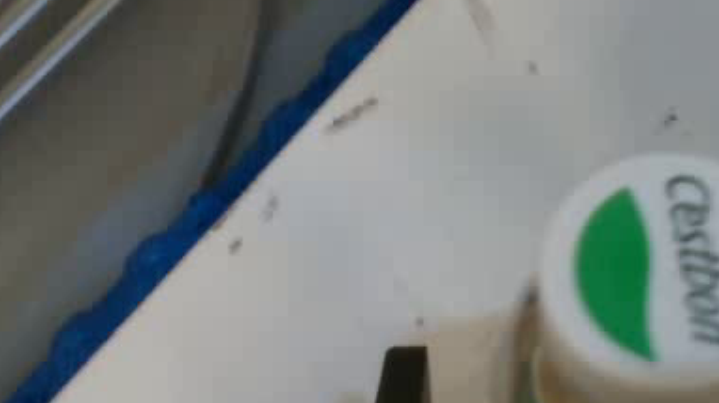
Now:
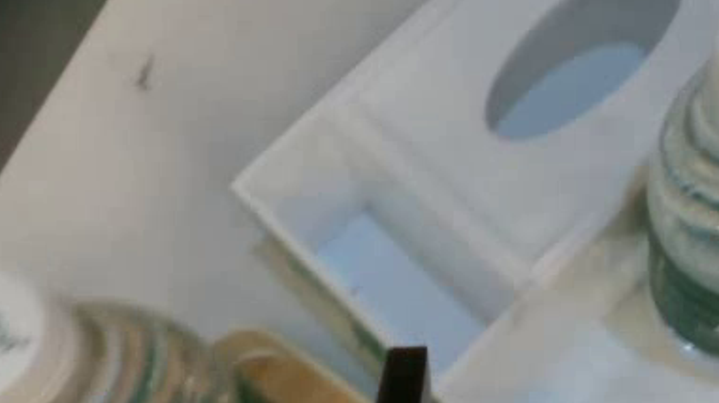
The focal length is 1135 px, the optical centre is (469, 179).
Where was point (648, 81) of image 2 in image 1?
out of view
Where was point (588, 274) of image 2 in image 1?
out of view
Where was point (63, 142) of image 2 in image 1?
out of view
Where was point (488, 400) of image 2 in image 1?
out of view
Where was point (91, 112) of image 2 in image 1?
out of view
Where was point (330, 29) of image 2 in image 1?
out of view
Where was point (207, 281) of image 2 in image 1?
out of view
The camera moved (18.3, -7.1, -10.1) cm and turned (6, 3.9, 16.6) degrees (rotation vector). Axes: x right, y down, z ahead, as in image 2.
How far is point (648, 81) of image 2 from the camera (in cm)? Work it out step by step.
Match in image 1: out of view, so can't triangulate
Depth ≈ 38.2 cm
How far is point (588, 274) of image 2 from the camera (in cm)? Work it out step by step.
Match in image 1: out of view, so can't triangulate
Depth ≈ 37.9 cm
